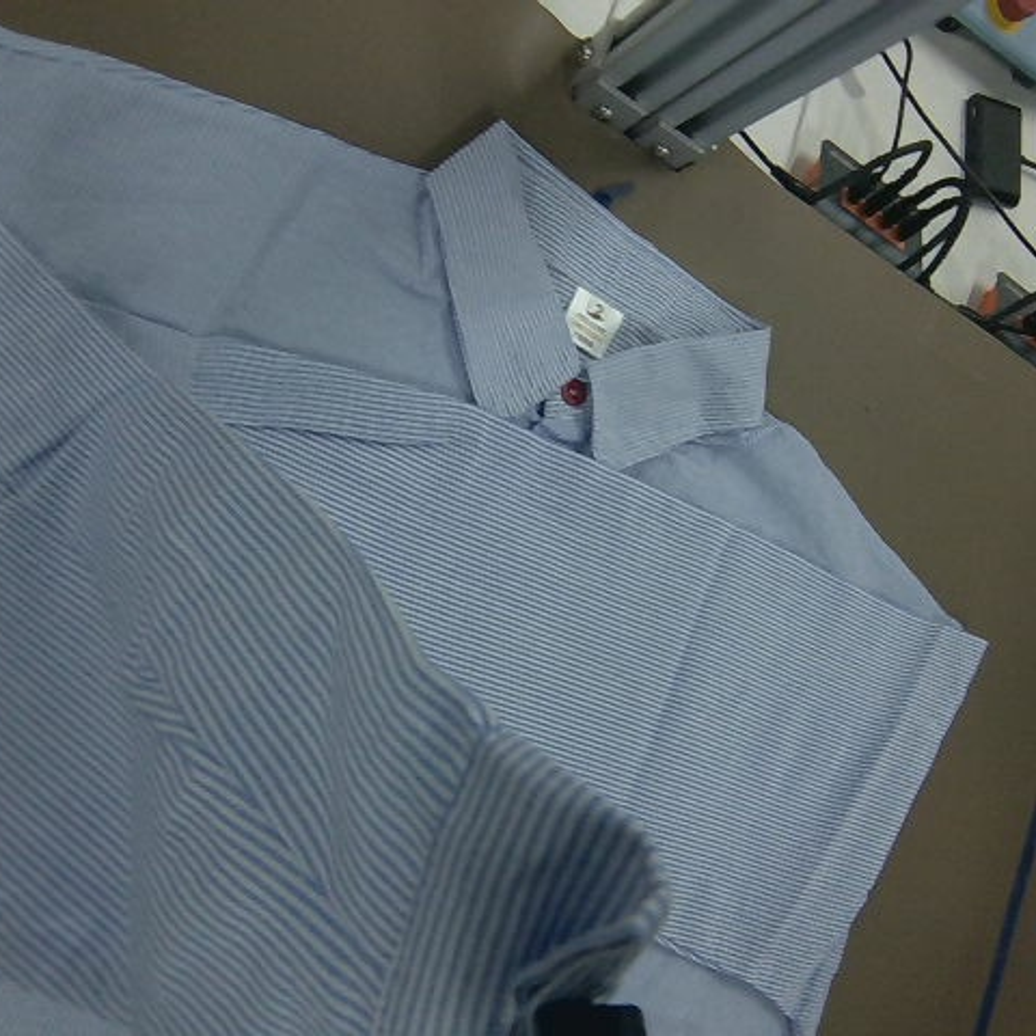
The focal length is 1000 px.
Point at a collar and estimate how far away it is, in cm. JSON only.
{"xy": [523, 232], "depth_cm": 41.9}
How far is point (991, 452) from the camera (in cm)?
57.0
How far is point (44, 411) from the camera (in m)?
0.329
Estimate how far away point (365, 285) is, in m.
0.402
